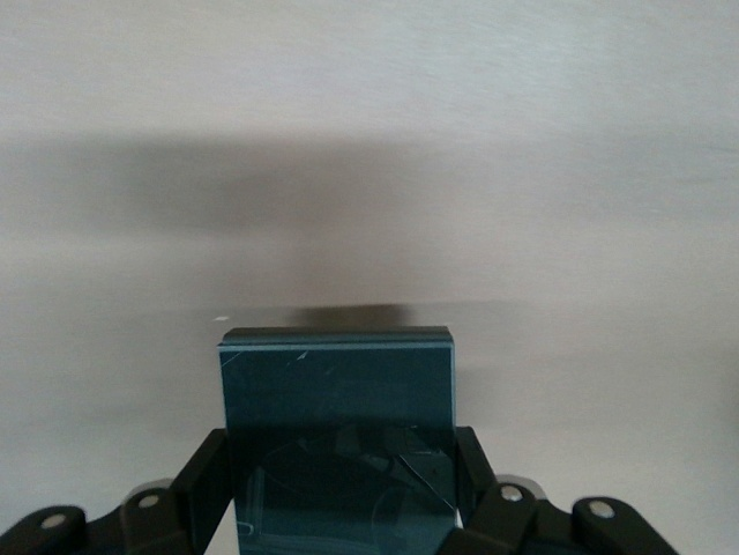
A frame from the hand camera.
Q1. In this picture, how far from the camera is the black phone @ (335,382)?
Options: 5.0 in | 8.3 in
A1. 5.0 in

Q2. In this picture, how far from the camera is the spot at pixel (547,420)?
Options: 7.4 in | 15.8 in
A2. 7.4 in

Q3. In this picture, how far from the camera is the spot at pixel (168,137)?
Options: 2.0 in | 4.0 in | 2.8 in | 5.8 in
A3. 5.8 in

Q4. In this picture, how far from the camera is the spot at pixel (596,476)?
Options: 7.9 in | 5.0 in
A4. 7.9 in

